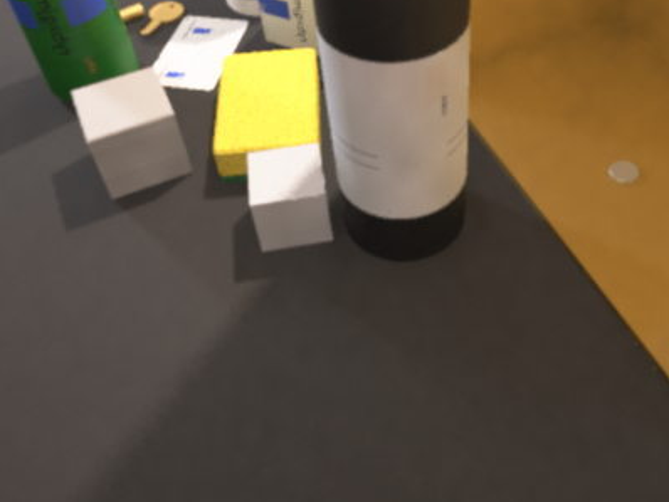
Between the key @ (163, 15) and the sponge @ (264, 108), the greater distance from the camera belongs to the key.
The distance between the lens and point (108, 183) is 52 cm.
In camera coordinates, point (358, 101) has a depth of 38 cm.
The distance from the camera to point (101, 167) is 51 cm.
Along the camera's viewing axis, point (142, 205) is 53 cm out.
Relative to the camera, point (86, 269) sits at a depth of 50 cm.
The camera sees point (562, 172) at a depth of 50 cm.
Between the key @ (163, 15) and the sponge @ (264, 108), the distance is 18 cm.
